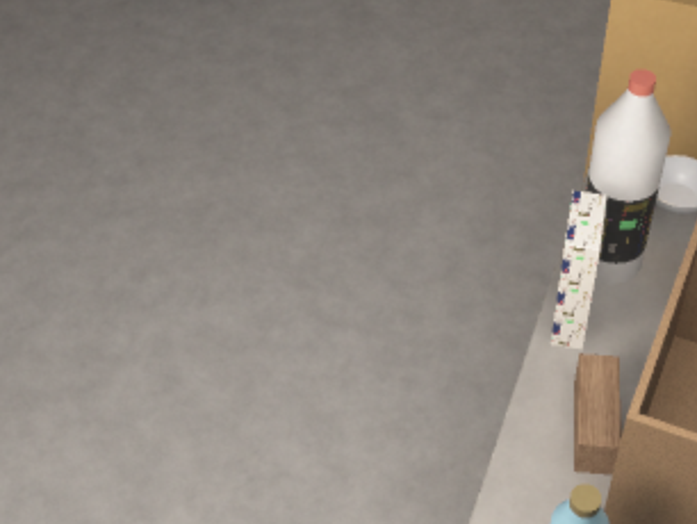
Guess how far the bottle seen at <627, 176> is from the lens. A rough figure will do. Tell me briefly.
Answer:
The bottle seen at <627, 176> sits 134 cm from the camera.
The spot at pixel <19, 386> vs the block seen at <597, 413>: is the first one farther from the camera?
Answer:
yep
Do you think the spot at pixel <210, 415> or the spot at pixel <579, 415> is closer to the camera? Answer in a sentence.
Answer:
Looking at the spot at pixel <210, 415> and the spot at pixel <579, 415>, the camera sits closer to the spot at pixel <579, 415>.
